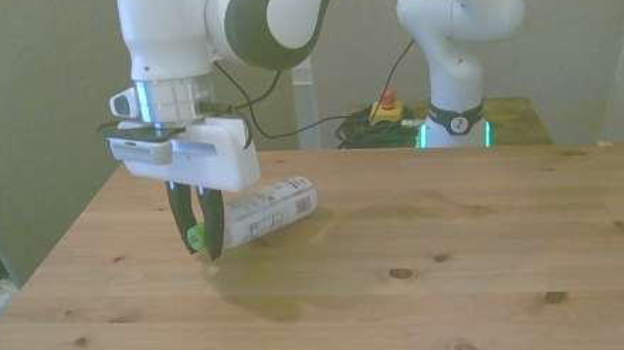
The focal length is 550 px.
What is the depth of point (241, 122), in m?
0.593
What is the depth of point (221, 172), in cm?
61.2
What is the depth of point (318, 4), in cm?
59.6
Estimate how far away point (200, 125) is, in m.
0.606
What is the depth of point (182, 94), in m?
0.597
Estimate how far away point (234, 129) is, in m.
0.600
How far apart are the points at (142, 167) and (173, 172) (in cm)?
5.7
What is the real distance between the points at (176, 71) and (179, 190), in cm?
15.8
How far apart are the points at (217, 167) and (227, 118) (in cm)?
5.7
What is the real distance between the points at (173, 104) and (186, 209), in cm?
15.1
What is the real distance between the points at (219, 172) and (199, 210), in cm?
7.9
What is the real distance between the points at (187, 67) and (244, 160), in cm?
11.7
